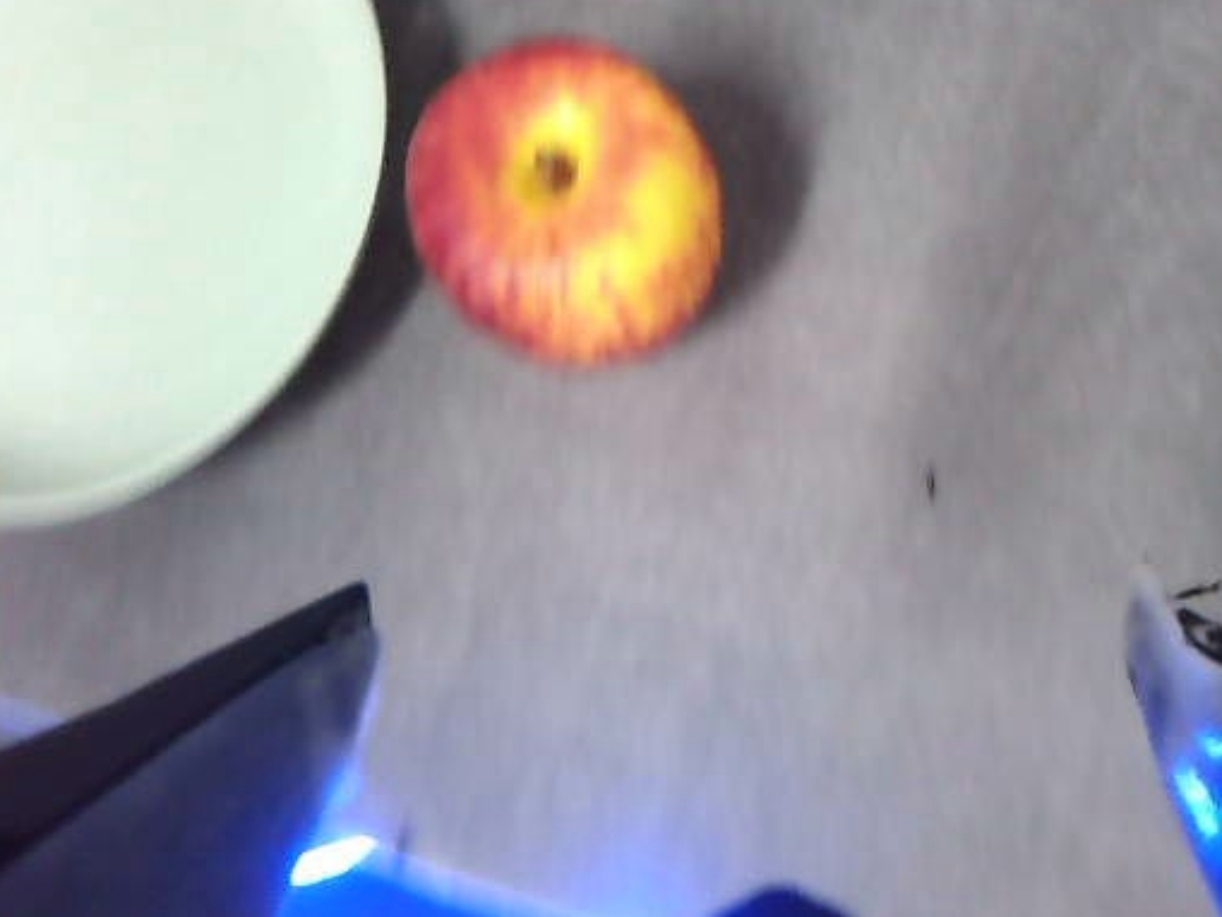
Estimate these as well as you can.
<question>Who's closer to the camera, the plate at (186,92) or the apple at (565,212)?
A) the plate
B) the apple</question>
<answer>B</answer>
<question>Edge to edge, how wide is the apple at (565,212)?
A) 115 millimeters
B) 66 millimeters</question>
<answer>B</answer>
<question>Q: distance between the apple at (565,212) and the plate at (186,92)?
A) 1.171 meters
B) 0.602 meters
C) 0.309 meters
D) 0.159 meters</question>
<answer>D</answer>
